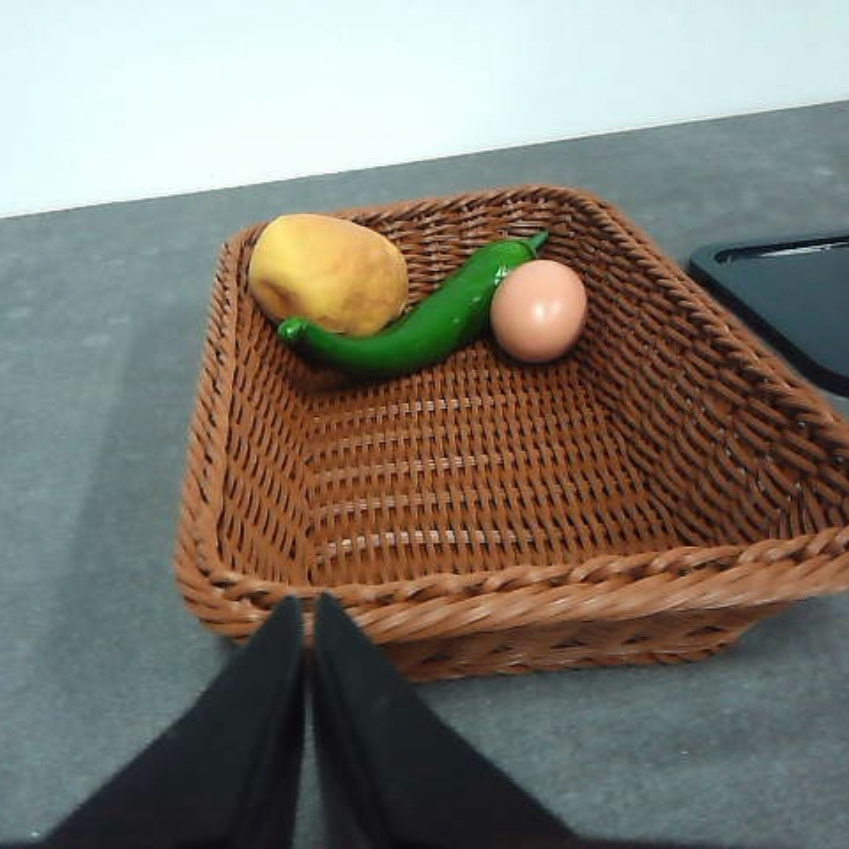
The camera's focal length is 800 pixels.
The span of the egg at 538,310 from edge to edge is 0.042 m.
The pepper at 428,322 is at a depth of 0.377 m.
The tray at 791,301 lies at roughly 0.417 m from the camera.
